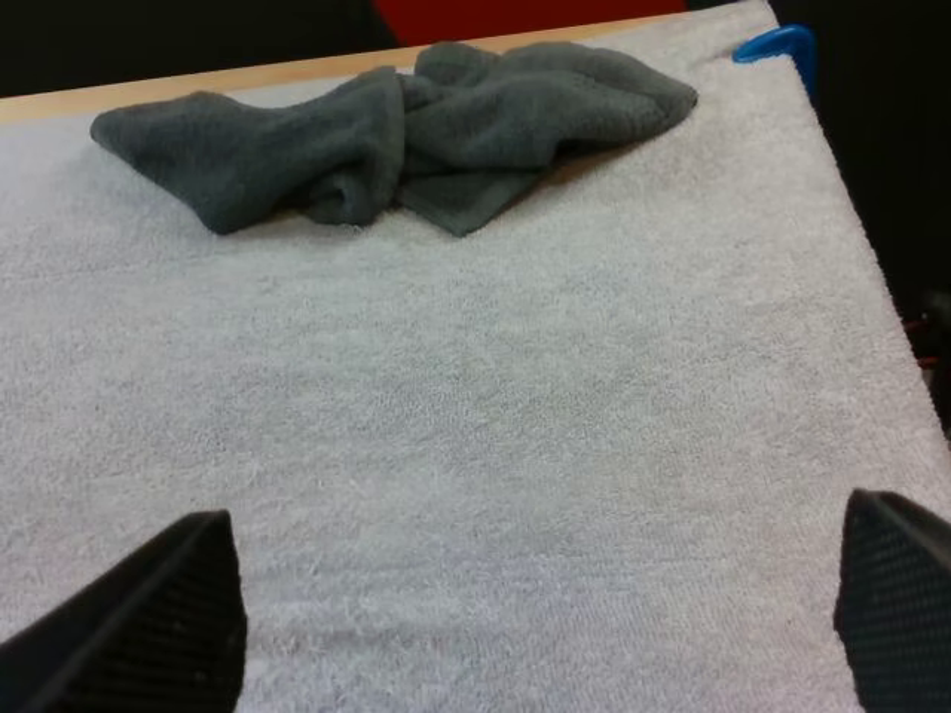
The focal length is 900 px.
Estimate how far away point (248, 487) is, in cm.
41.5
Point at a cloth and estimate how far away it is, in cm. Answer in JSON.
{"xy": [491, 119], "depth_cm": 52.9}
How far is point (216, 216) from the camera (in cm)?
54.9
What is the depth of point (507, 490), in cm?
39.3
